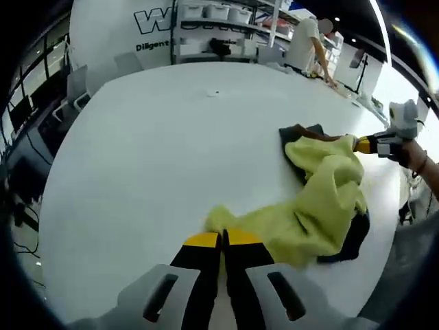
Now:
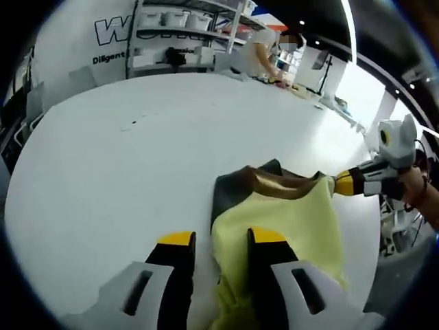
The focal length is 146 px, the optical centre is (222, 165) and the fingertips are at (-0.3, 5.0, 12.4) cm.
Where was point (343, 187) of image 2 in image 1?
[362, 146]
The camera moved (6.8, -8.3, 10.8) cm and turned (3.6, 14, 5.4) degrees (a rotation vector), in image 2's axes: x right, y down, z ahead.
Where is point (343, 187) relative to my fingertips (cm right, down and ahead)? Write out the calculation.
Match in image 1: (362, 146)
Lens distortion: too large to triangulate
Depth by eye: about 16.2 cm
Right of the camera: about 18.4 cm
Down from the camera: about 3.4 cm
Offset = (right, down, depth) - fingertips = (18.4, 3.4, 16.2) - (-0.3, 5.0, 12.4) = (18.7, -1.6, 3.8) cm
Between the fingers? no
